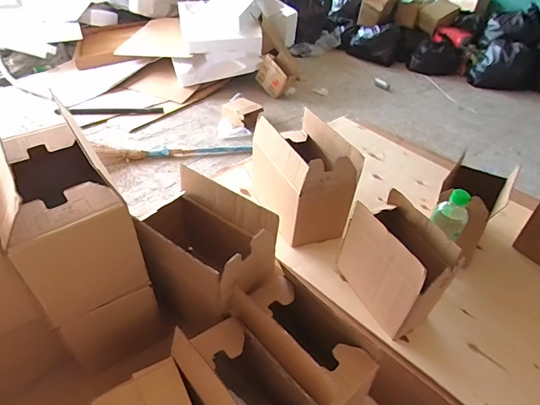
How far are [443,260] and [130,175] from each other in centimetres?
208.9

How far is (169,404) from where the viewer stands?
0.450 m

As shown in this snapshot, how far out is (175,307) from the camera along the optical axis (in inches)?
25.44

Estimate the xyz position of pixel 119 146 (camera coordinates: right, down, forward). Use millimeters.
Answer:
(-1086, -408, 2676)

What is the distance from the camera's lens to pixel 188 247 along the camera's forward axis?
2.650ft

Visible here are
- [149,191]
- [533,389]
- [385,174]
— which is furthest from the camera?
[149,191]

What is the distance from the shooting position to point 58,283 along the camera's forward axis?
0.473 m

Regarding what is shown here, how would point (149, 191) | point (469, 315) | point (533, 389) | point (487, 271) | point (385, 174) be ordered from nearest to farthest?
point (533, 389) → point (469, 315) → point (487, 271) → point (385, 174) → point (149, 191)

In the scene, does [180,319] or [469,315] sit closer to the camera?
[180,319]

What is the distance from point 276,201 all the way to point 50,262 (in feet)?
1.754

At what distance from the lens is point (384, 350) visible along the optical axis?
2.214ft

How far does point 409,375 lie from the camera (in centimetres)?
65.2

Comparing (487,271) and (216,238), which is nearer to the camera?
(216,238)

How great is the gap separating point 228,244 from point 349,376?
0.356 m

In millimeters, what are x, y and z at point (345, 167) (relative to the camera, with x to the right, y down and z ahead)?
(158, -73, 780)

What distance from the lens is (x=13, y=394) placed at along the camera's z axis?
58.0cm

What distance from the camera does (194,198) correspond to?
678 millimetres

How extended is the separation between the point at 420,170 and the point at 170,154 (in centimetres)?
195.3

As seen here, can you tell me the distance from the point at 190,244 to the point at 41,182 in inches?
13.38

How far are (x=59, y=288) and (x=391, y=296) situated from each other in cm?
52.2

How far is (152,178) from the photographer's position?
2412 millimetres

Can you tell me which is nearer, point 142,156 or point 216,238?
point 216,238

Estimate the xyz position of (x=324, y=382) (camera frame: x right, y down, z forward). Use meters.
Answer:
(0.063, 0.209, 0.430)
